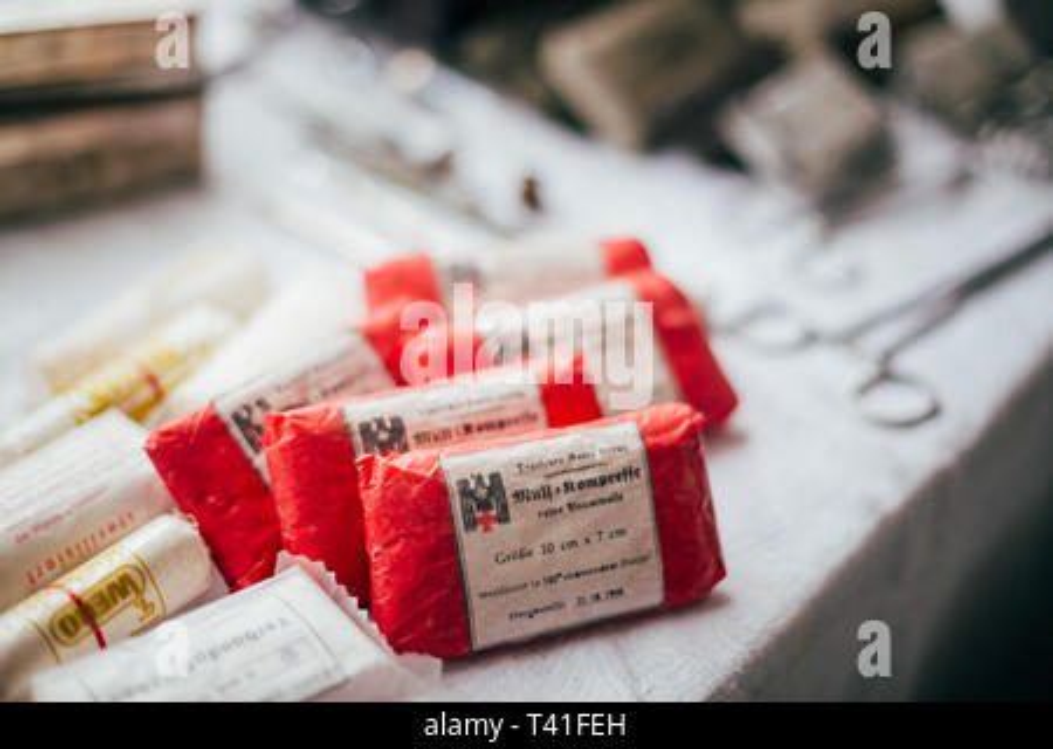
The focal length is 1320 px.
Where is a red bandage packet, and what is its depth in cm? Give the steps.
Pixel: (541, 530)
Endpoints: (373, 567), (710, 497)
Span in pixels = sqrt((710 - 373)^2 + (567 - 497)^2) = 344 px
True span ≈ 9.8 cm
Distance from the camera = focal length * true span / span in pixels = 1320 * 9.8 / 344 = 37.6 cm
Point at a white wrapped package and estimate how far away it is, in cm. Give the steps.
Pixel: (244, 656)
Endpoints: (33, 679), (380, 642)
Span in pixels = sqrt((380 - 33)^2 + (679 - 642)^2) = 349 px
True span ≈ 9.2 cm
Distance from the camera = focal length * true span / span in pixels = 1320 * 9.2 / 349 = 34.8 cm
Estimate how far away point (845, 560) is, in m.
0.433
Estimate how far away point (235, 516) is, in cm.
39.6
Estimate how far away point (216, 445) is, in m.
0.395
